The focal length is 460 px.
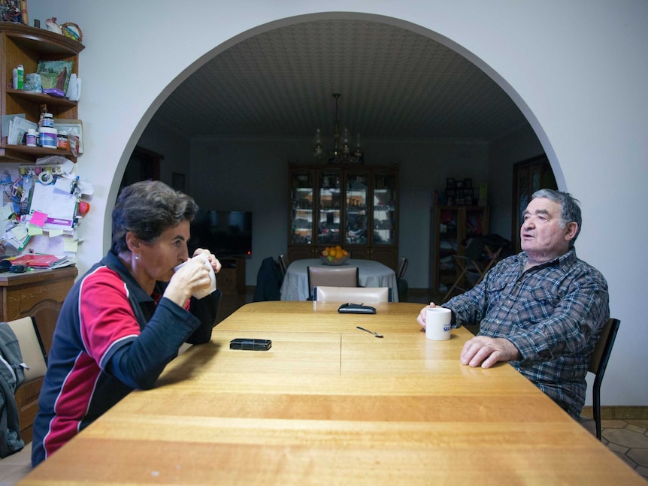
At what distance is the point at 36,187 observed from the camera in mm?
2598

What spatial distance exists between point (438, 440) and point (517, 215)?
652 centimetres

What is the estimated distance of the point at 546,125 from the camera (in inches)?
104

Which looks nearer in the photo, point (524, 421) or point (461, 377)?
point (524, 421)

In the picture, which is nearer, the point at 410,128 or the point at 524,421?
the point at 524,421

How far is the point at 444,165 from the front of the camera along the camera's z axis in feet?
26.7

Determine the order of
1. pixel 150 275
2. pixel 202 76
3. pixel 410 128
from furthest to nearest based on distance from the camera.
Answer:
pixel 410 128, pixel 202 76, pixel 150 275

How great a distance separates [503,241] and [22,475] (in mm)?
6118

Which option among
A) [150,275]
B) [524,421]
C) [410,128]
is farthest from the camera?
[410,128]

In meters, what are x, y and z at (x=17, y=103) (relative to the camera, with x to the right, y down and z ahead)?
(-1.67, -0.76, 2.53)

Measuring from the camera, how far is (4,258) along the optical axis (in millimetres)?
2580

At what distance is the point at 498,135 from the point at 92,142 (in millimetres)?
6503

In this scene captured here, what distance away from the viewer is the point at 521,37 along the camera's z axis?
2.63 m

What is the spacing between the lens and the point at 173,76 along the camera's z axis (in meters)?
2.66

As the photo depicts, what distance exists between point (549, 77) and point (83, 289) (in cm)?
263

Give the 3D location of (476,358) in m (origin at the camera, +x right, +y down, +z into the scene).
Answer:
(0.41, 0.31, 1.26)

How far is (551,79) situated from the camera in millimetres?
2637

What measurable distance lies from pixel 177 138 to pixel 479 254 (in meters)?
5.00

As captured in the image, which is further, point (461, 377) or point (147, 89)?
point (147, 89)

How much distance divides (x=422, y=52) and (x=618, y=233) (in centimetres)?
233

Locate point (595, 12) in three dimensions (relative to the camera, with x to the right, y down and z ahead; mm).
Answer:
(1538, -1310, 2629)

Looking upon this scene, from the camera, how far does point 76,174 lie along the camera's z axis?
2.64 m

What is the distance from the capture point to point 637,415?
9.25 ft
